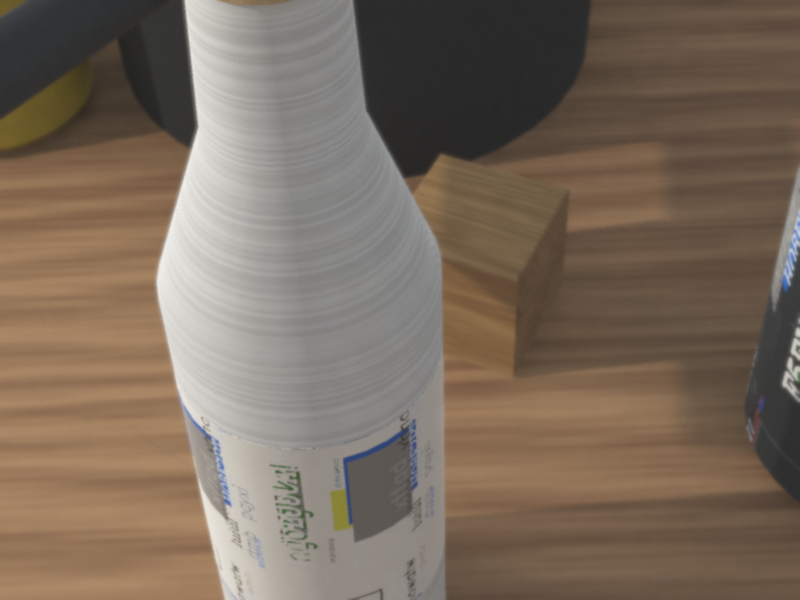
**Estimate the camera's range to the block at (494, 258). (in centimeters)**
42.7

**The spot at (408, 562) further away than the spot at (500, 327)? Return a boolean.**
false

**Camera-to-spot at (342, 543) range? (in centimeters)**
31.7

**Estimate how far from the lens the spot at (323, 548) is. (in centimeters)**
31.7

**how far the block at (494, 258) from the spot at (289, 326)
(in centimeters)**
16.7

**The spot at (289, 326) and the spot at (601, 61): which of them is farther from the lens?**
spot at (601, 61)

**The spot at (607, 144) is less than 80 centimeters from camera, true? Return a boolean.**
true

